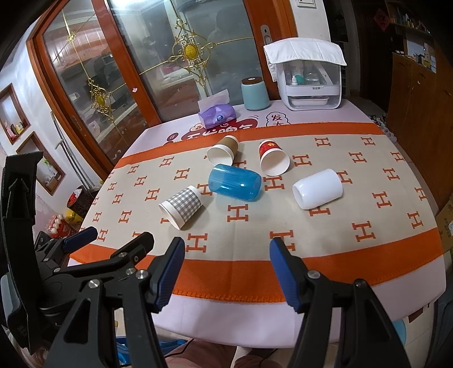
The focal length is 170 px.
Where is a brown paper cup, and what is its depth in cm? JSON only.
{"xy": [224, 151], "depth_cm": 44.0}
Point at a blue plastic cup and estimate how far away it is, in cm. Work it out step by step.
Pixel: (233, 182)
Endpoints: (209, 175), (259, 188)
Apparent span = sqrt((259 - 209)^2 + (188 - 175)^2) = 52 px
Actual span ≈ 11.3 cm
Distance from the camera = focal length * actual span / apparent span = 170 * 11.3 / 52 = 36.9 cm
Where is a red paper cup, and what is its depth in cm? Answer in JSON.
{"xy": [274, 162], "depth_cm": 39.5}
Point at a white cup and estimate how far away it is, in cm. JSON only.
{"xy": [320, 188], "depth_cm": 29.6}
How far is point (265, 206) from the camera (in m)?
0.366
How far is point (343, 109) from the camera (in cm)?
54.6
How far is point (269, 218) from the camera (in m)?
0.343
